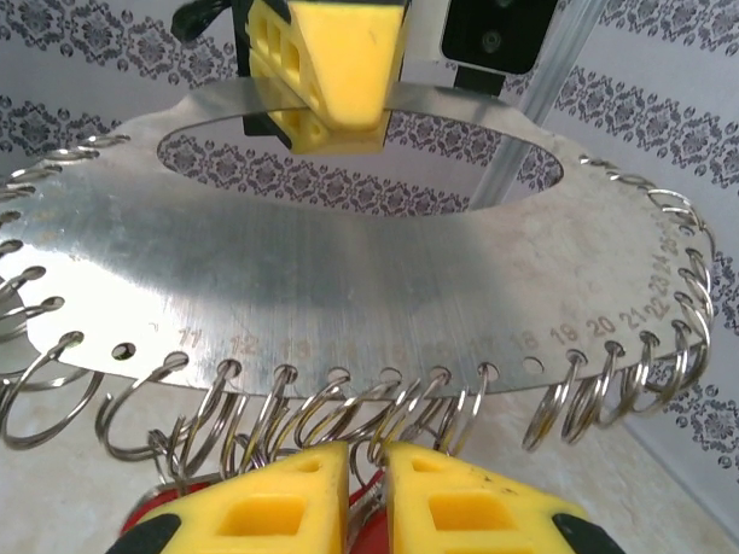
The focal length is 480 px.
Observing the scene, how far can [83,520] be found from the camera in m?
0.301

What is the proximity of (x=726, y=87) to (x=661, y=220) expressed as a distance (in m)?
0.636

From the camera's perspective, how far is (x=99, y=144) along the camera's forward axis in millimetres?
120

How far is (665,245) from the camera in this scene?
0.120 metres

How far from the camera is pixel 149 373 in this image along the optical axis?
79 millimetres

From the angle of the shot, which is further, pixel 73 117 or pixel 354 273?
pixel 73 117

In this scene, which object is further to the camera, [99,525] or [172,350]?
[99,525]

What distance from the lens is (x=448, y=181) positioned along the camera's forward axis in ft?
2.888

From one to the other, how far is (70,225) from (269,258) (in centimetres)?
4.3

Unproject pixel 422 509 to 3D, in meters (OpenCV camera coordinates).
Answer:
(0.007, 0.032, 0.065)

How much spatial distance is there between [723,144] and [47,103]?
838 mm

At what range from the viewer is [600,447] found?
56.4cm

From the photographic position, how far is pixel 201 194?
11.1 cm

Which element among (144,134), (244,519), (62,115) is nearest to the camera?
(244,519)

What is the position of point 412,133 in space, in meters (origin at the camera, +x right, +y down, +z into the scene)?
(0.071, -0.239, 0.796)

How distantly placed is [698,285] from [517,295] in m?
0.047

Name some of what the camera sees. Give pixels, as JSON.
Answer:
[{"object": "red tag", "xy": [368, 547]}, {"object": "keyring", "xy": [343, 268]}]

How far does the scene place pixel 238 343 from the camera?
86 millimetres
